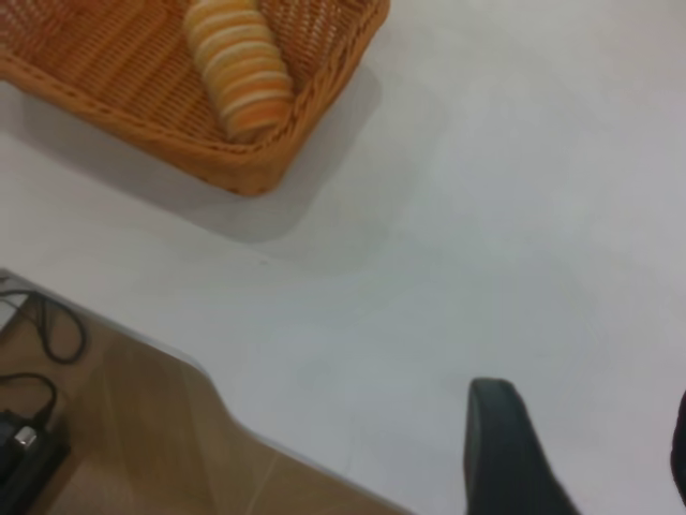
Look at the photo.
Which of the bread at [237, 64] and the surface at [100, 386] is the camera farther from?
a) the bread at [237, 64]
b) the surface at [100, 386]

b

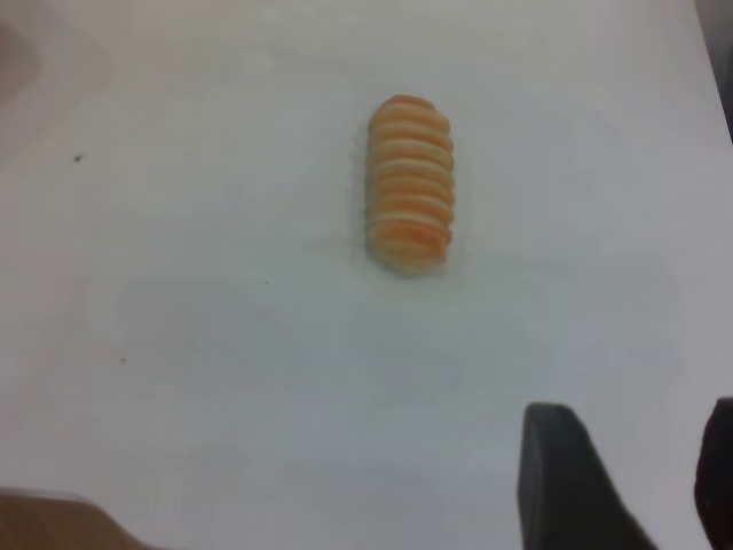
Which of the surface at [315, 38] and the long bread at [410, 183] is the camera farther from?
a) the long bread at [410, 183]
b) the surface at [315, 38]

b

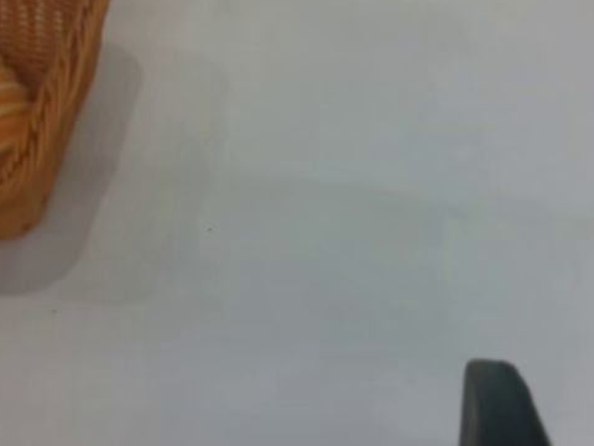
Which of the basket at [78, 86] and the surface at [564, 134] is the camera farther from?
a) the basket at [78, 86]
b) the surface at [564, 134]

b

